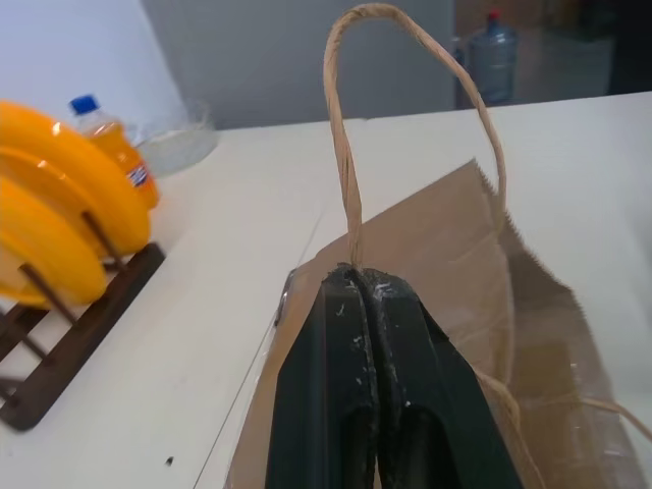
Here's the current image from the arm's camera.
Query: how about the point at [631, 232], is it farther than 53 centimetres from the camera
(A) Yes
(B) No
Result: (B)
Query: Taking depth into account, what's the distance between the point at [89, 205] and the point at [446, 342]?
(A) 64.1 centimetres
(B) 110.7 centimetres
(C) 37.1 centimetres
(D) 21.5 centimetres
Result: (C)
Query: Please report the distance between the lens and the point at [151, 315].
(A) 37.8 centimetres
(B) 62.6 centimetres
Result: (A)
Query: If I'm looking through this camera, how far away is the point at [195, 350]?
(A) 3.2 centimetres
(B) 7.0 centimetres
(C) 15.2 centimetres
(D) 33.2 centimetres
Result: (D)
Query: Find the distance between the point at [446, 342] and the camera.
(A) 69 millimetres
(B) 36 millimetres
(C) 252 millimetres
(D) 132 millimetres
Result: (A)
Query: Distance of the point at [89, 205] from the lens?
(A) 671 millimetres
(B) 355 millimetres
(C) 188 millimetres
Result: (B)
